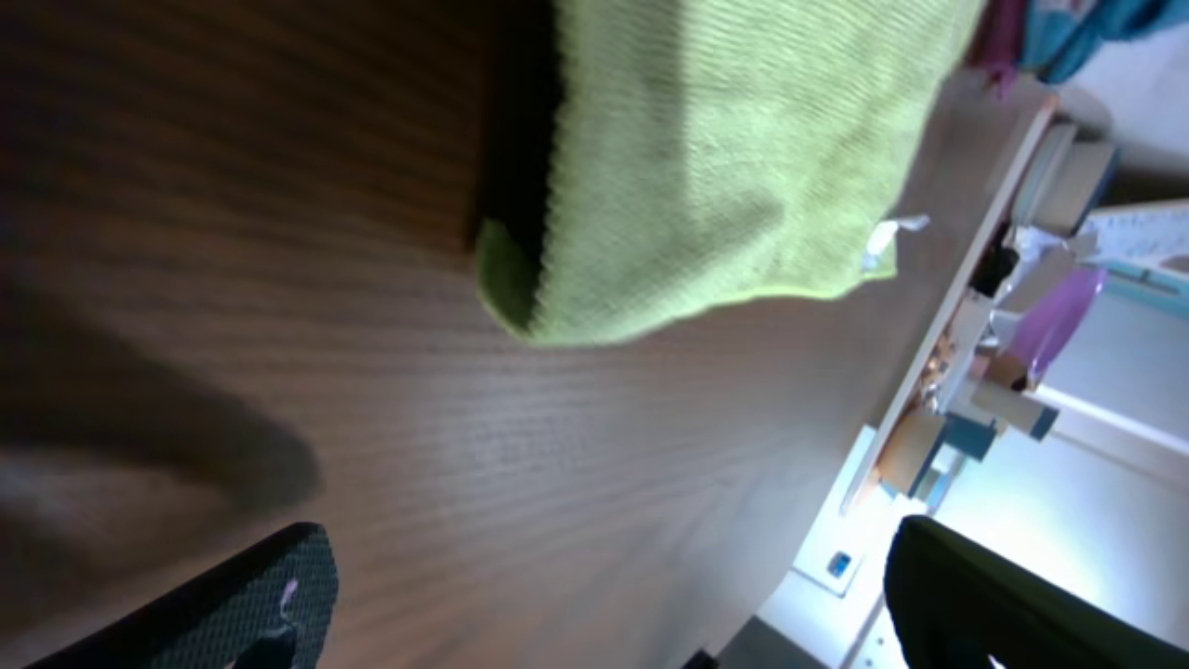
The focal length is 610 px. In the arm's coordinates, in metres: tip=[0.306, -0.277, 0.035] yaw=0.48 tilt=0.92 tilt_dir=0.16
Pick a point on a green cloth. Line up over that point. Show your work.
Green cloth: pixel (745, 110)
Spot straight below the gripper: (414, 416)
Offset right in the image ≈ 0.100 m
Offset up in the image ≈ 0.034 m
Image right, in the arm's axes = (cos(yaw), sin(yaw)) = (cos(0.48), sin(0.48)) = (0.887, 0.462)
Image up, in the arm's axes = (-sin(yaw), cos(yaw)) = (-0.462, 0.887)
Move = offset right * image right + offset up * image up = 0.100 * (0.887, 0.462) + 0.034 * (-0.462, 0.887) = (0.073, 0.076) m
Target = tip + move = (0.306, -0.277) + (0.073, 0.076) = (0.379, -0.201) m
Length of the move = sqrt(0.073^2 + 0.076^2) = 0.105 m
Lined up to begin with (within 0.02 m)? 0.105 >= 0.02, so no
